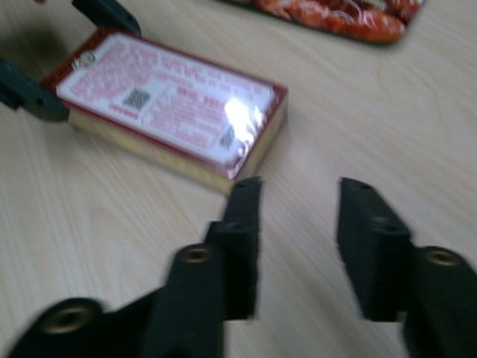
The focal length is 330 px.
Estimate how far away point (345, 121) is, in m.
0.179
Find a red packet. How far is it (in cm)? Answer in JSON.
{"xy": [193, 114], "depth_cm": 16.1}
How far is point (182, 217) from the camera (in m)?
0.161
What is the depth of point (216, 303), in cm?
5.5
